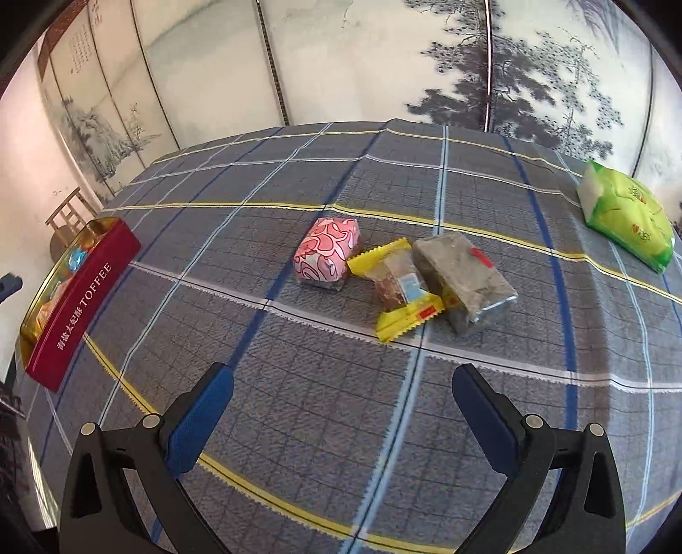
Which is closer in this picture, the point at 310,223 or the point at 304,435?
the point at 304,435

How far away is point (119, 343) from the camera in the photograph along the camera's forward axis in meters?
0.173

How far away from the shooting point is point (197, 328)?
172 millimetres

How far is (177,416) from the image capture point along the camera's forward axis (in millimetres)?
63

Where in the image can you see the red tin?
(80, 310)

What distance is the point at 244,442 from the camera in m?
0.119

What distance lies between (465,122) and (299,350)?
0.574 m

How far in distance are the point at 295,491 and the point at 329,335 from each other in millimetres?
93

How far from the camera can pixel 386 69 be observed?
40.9 cm

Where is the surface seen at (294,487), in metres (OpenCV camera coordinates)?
(-0.024, 0.100, 0.102)

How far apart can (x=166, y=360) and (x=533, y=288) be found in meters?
0.272

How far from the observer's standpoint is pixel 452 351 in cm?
13.7

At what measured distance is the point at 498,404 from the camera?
0.226 ft

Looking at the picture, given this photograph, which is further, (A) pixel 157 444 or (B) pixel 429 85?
(B) pixel 429 85

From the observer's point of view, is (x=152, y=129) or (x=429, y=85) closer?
(x=429, y=85)

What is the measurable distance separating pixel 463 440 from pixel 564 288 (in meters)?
0.136

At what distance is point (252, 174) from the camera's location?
0.319 m

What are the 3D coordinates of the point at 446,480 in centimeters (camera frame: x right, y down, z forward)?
(5.1, 9.3, 9.4)
